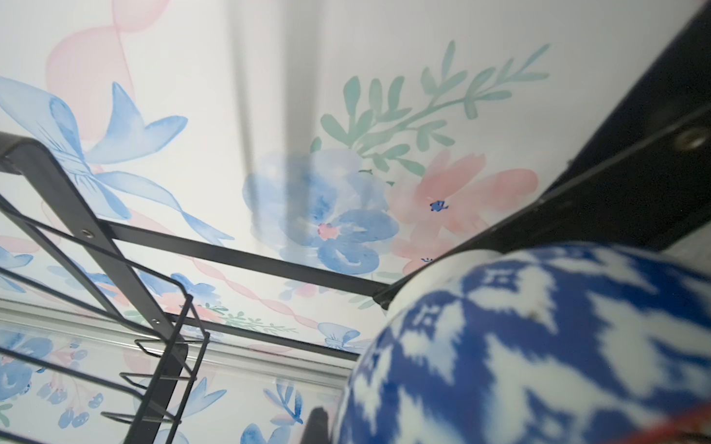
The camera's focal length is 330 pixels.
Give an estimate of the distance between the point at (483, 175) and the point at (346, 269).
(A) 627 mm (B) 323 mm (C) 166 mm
C
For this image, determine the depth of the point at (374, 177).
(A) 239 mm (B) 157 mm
A
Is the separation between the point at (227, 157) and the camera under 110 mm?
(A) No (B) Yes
A
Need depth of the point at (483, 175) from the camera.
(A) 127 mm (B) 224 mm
B
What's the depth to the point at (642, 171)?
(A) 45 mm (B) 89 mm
B
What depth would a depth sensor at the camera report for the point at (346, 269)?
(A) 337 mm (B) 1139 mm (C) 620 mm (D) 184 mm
A
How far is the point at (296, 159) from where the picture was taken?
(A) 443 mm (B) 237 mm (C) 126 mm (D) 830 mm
B
